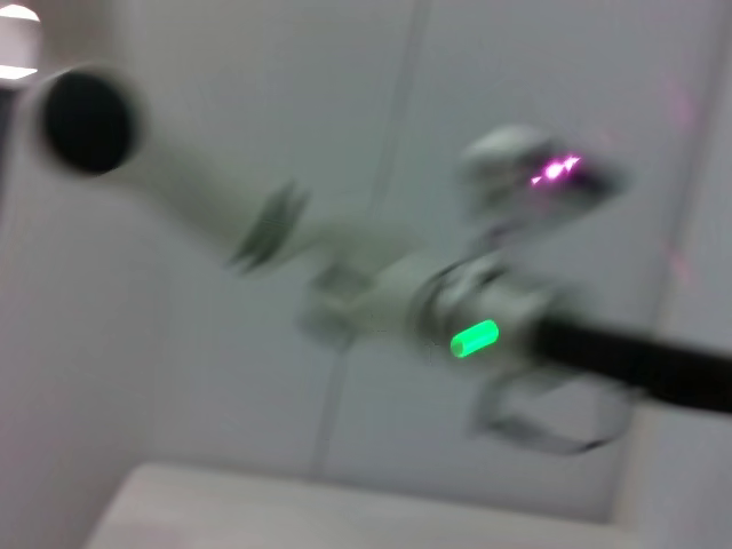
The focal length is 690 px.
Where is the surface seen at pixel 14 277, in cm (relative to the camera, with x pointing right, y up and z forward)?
(-37.1, -0.1, 72.2)

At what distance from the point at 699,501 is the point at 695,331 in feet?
0.61

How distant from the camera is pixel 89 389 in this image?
2.445 ft

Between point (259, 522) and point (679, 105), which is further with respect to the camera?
point (679, 105)

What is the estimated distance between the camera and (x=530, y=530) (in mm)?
786

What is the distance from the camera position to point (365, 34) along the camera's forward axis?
76.4cm

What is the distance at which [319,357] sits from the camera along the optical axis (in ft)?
2.59

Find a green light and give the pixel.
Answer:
(475, 339)

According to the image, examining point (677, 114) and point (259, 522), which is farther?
point (677, 114)

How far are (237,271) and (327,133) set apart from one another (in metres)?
0.18

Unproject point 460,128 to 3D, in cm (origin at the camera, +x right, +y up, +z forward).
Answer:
(9.9, 17.0, 79.5)

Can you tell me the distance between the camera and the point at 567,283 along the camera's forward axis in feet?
2.75

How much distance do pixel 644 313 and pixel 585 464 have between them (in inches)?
7.90

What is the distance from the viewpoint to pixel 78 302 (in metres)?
0.73

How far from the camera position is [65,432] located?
745mm

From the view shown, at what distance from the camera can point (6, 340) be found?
72.6 centimetres

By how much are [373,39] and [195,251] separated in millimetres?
303
